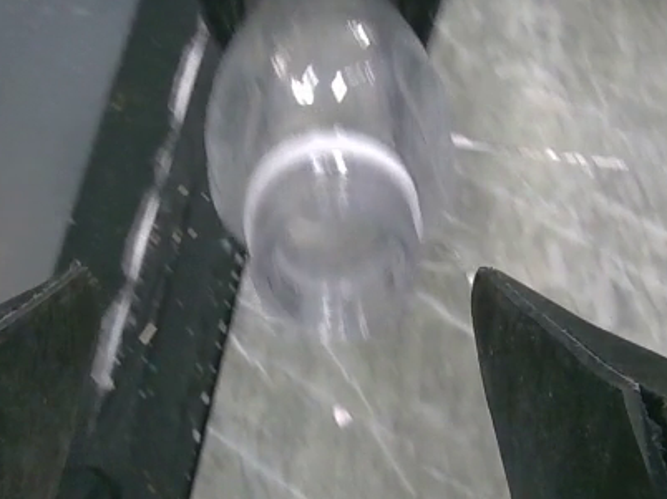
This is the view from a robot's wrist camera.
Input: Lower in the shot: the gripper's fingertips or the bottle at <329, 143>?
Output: The gripper's fingertips are lower in the shot.
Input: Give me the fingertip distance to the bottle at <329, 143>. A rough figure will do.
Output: My estimate: 0.05 meters.
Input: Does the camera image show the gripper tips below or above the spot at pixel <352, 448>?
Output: The gripper tips appear above the spot at pixel <352, 448> in the camera image.
